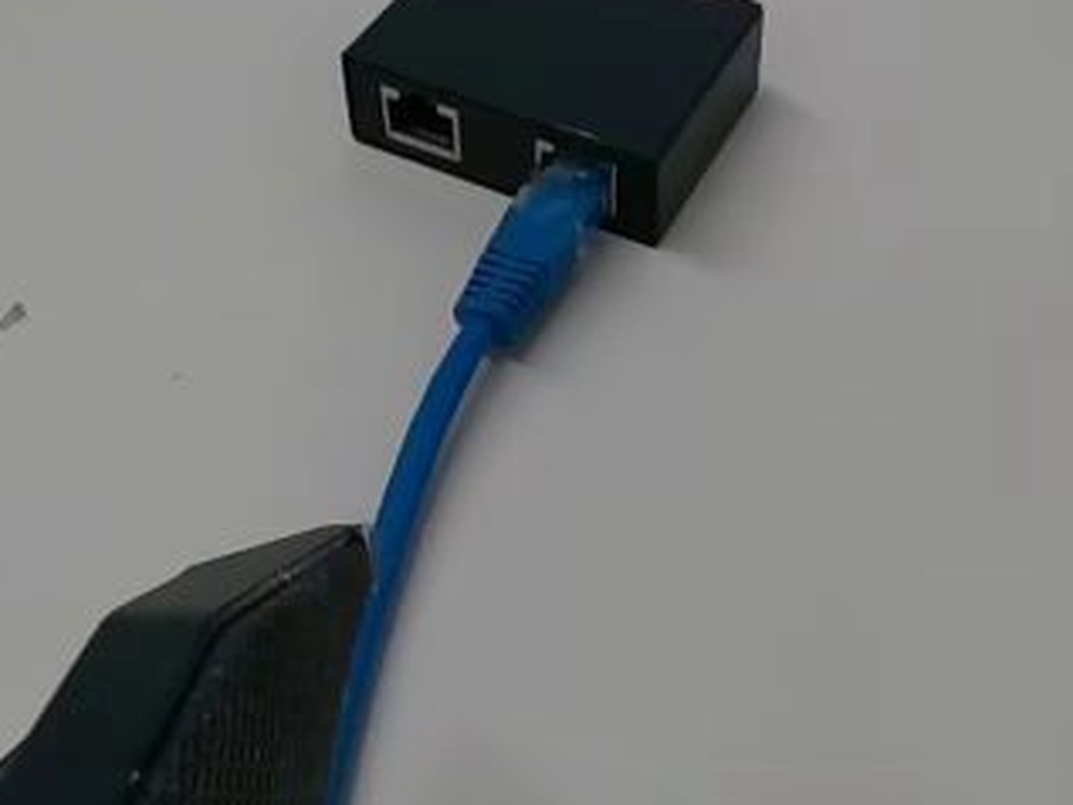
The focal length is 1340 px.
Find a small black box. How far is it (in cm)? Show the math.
Pixel: (529, 45)
Opposite edges: (388, 11), (725, 132)
Size in pixels = √((725 - 388)² + (132 - 11)²) = 358 px
Physical size ≈ 5.6 cm
Depth = focal length × physical size / size in pixels = 1340 × 5.6 / 358 = 21.0 cm
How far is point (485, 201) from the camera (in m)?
0.210
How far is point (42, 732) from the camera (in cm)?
6.7
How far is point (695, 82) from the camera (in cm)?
20.4
